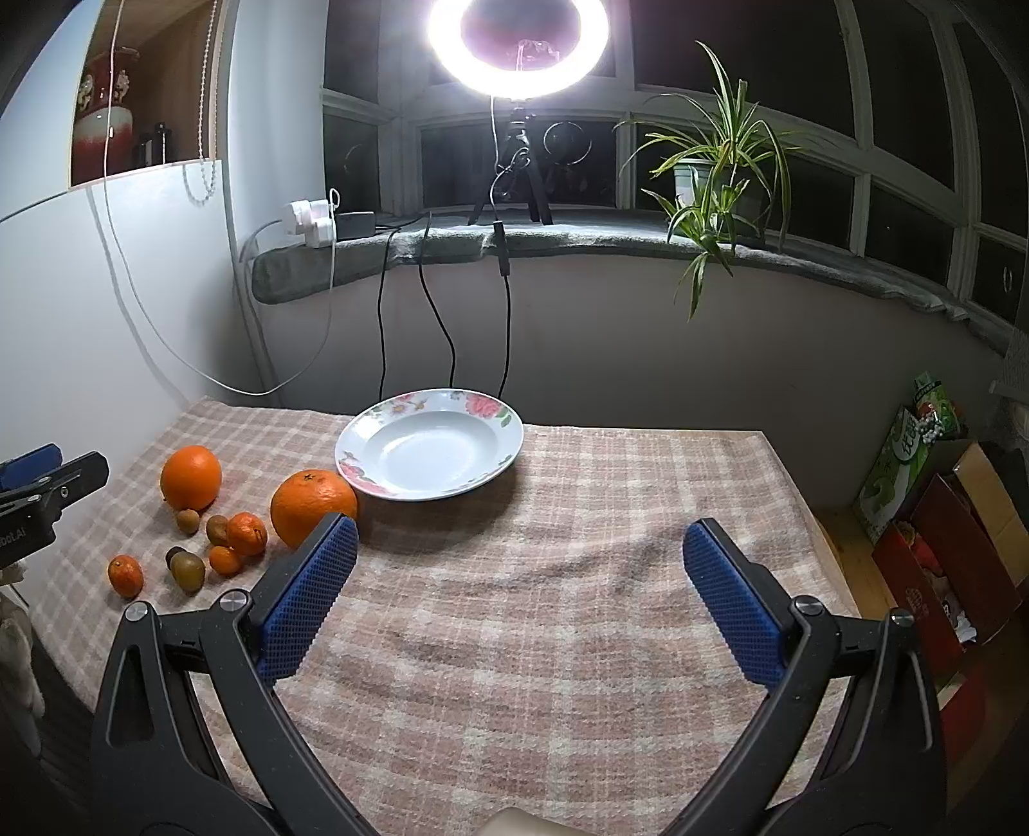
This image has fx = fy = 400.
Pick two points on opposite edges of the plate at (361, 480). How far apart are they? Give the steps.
True size: about 17.5 cm
Opposite edges: (335, 458), (523, 431)
Size in pixels = sqrt((523 - 335)^2 + (458 - 431)^2) = 190 px
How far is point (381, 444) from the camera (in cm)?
38.1
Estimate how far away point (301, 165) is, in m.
0.630
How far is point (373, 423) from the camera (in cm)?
39.2
